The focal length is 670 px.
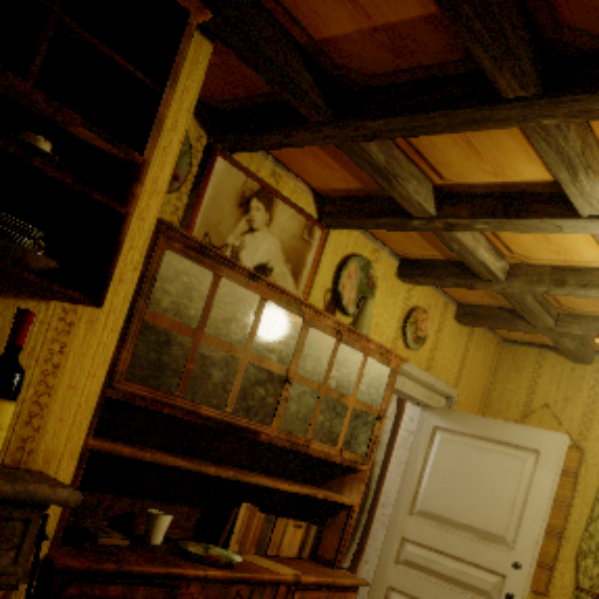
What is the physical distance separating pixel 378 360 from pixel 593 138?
5.18 feet

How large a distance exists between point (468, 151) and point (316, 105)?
0.68m

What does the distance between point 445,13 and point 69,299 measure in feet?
4.35

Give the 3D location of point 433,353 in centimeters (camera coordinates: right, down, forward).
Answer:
(99, 42, 487)

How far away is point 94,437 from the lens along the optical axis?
2607 mm

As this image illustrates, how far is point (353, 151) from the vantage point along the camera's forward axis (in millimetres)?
2956

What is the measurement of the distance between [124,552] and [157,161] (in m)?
1.47

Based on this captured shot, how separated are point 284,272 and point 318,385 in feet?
2.36

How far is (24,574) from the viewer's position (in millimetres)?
1936

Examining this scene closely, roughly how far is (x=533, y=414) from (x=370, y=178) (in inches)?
111

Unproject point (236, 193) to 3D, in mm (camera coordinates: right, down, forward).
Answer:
(-300, -494, 3410)

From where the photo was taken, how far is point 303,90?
2.62 metres

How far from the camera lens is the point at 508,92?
222 centimetres

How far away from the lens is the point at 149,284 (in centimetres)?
253

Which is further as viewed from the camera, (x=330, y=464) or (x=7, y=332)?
(x=330, y=464)

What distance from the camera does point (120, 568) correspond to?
90.7 inches

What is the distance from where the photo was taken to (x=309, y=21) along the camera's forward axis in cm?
242

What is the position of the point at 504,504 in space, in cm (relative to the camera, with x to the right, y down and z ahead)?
(137, 138, 426)

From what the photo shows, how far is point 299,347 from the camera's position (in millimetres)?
3051
